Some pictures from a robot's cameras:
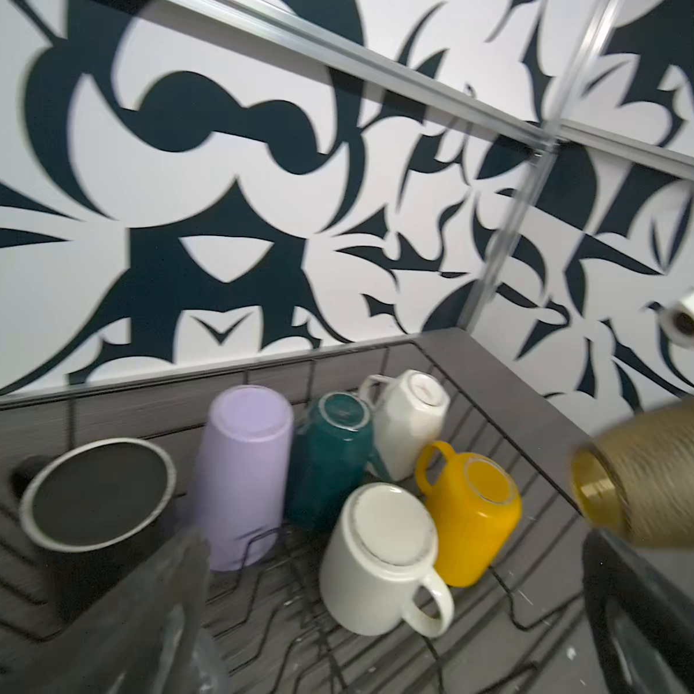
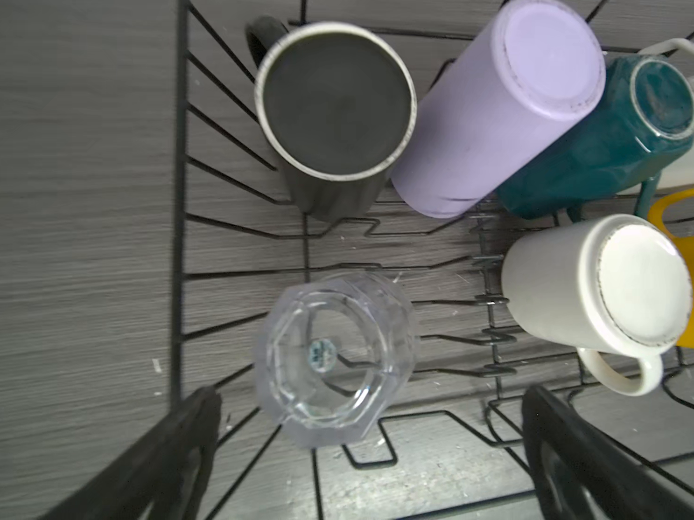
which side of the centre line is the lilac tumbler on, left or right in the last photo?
right
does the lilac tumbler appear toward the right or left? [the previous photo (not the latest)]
left
